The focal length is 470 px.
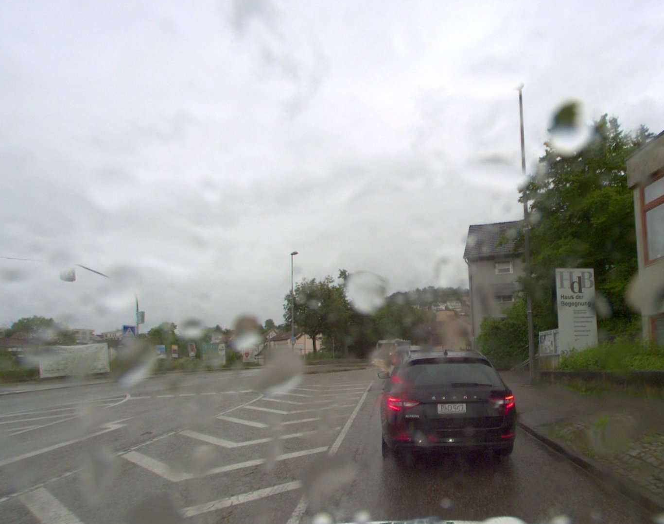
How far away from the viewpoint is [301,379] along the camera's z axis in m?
22.1

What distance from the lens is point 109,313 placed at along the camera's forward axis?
3218 centimetres

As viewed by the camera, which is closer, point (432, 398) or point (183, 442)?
point (432, 398)

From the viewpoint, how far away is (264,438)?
782cm

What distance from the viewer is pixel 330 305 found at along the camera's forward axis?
4551 centimetres

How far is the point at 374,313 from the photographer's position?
56877 mm

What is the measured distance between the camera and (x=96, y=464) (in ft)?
22.0

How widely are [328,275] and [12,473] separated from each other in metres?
43.0

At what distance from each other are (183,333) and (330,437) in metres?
32.3

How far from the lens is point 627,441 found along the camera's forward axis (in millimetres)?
5109

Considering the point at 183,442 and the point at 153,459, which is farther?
the point at 183,442

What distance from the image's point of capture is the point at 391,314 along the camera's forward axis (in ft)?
221

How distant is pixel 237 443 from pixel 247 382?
1346 centimetres

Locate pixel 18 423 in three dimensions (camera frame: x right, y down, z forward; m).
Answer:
(-6.75, 3.59, 11.20)

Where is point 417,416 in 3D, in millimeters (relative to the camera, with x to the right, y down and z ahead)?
(970, 1705, 5029)

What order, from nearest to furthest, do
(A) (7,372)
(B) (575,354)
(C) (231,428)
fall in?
1. (C) (231,428)
2. (B) (575,354)
3. (A) (7,372)

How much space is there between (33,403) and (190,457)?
10362mm

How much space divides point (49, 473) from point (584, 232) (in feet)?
57.4

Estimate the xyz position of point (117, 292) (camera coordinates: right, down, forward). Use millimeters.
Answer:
(-13218, 2200, 32697)

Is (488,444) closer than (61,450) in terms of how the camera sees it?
Yes

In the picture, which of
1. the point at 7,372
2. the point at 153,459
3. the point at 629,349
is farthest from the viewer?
the point at 7,372

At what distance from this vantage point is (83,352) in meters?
30.2

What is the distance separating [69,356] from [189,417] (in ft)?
73.1
